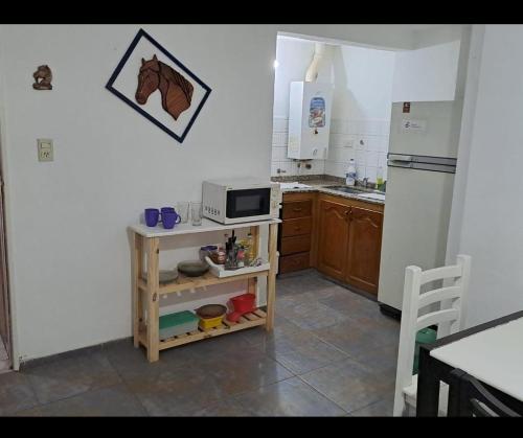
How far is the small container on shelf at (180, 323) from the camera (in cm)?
278.3
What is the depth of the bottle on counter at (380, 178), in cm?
409.0
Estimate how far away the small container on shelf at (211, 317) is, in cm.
288.2
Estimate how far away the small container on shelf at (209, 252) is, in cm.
293.6
